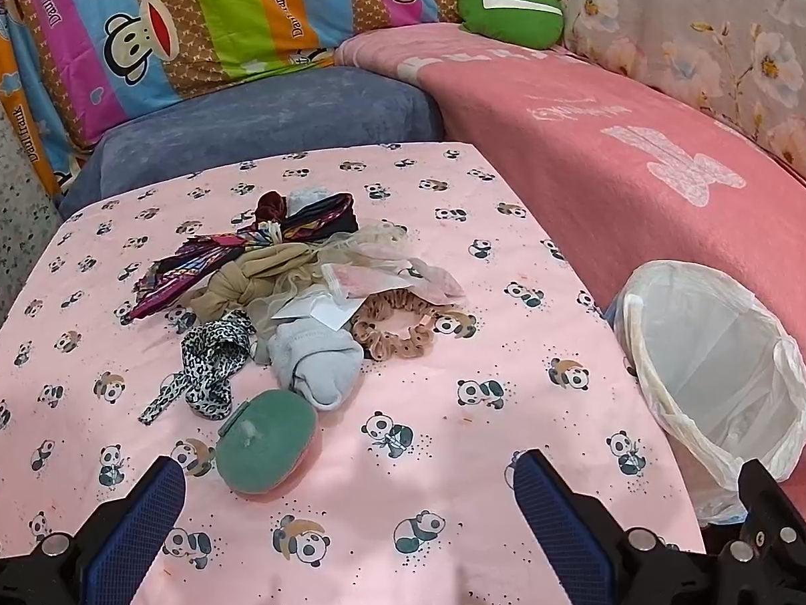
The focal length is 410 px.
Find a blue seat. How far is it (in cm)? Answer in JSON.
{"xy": [316, 108], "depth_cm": 75.6}
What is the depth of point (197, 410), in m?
0.29
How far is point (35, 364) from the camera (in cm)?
34.9
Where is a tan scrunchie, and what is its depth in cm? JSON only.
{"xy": [379, 343], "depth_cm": 31.0}
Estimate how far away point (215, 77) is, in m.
0.88
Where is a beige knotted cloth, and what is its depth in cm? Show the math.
Location: (250, 277)
Endpoints: (243, 254), (259, 297)
Size in pixels = sqrt((259 - 243)^2 + (297 - 254)^2) = 46 px
True size ≈ 3.9 cm
Distance = focal length * true size / size in pixels = 410 * 3.9 / 46 = 34.8 cm
